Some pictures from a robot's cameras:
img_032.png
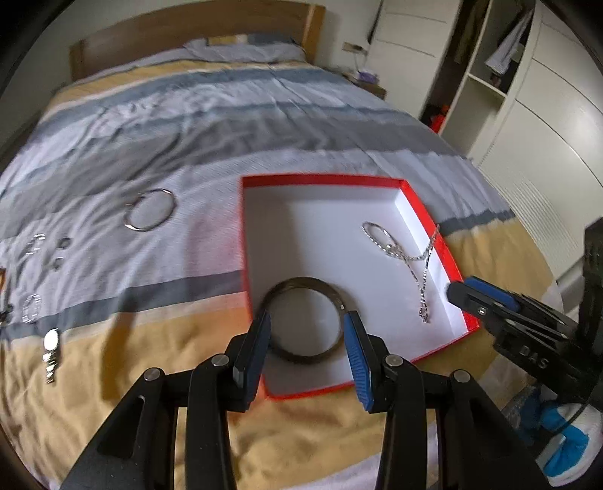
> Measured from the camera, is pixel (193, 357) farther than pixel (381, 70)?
no
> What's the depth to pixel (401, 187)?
10.8 inches
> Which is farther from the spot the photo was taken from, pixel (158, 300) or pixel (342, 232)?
pixel (342, 232)
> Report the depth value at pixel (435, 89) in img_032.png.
40.4 inches
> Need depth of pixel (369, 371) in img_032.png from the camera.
2.7 inches
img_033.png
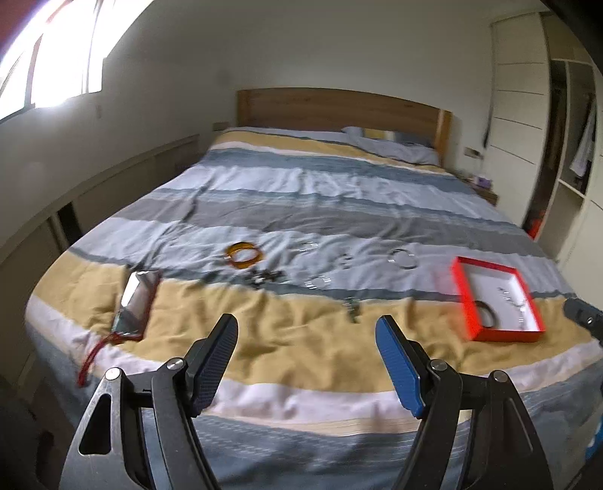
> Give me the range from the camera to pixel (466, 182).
63.0 inches
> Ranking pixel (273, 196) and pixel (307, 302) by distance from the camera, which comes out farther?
pixel (273, 196)
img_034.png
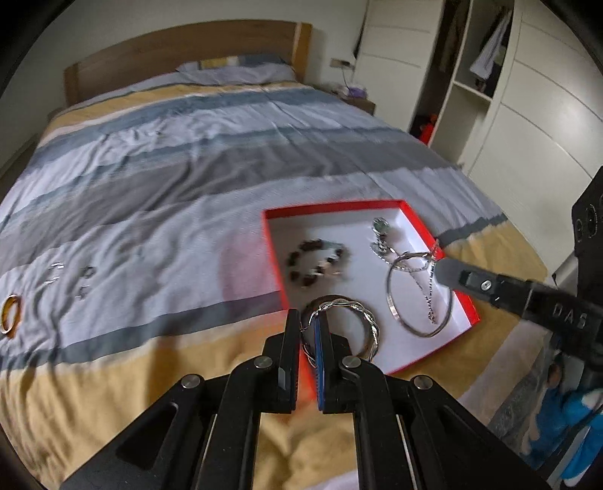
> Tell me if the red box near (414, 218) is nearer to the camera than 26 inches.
yes
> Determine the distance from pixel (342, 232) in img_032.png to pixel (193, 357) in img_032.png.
7.5 inches
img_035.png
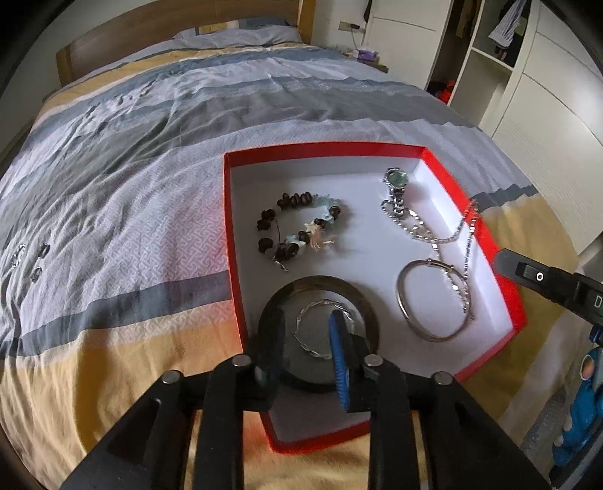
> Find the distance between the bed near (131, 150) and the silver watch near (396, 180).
13.0 inches
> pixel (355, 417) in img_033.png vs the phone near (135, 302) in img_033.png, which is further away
the phone near (135, 302) in img_033.png
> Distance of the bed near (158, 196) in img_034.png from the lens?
12.0 inches
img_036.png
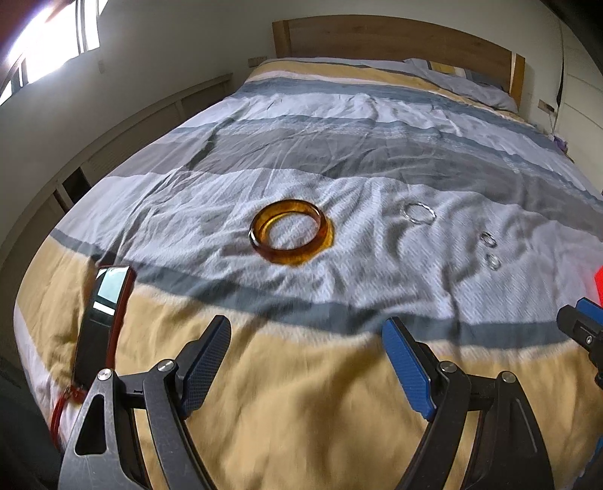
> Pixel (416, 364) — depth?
2.9 inches
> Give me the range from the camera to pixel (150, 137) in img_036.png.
38.3 inches
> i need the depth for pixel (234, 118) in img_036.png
20.1 inches
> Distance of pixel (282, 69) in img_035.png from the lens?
18.2 inches
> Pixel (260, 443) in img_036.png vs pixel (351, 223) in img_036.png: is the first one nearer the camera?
yes
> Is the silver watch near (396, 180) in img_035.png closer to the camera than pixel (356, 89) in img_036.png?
yes
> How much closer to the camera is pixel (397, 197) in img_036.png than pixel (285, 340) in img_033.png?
2.7 inches
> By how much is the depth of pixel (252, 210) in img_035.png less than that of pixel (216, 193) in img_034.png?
5.7 inches
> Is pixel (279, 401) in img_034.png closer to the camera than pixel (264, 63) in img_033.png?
yes
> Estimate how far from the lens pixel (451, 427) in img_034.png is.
1.8 inches
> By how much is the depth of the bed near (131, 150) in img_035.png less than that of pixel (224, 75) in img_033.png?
49.3 inches
